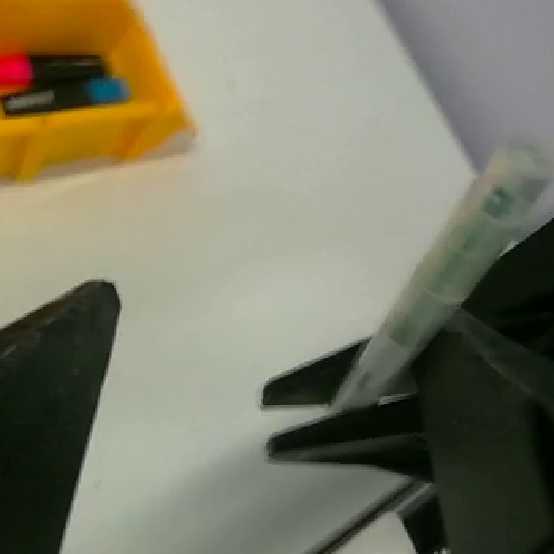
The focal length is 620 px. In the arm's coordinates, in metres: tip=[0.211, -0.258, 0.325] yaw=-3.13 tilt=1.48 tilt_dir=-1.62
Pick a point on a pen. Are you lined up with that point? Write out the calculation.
Pen: at (489, 217)
Where the gripper would land if lowered vertically: (5, 494)
Error right in the image ≈ 0.003 m
Error up in the image ≈ -0.014 m (measured in the arm's xy plane; from this camera angle, the point appears above the landing spot)
Image right, in the arm's axes = (cos(yaw), sin(yaw)) = (cos(-3.13), sin(-3.13)) = (-1.000, -0.012)
Image up, in the arm's axes = (-sin(yaw), cos(yaw)) = (0.012, -1.000)
Move = error right × image right + error up × image up = 0.003 × (-1.000, -0.012) + (-0.014) × (0.012, -1.000) = (-0.003, 0.014) m
Target = tip + move = (0.211, -0.258) + (-0.003, 0.014) = (0.208, -0.244) m
Length of the move = √((-0.003)² + 0.014²) = 0.014 m
Lined up (within 0.02 m)? 0.014 < 0.02, so yes
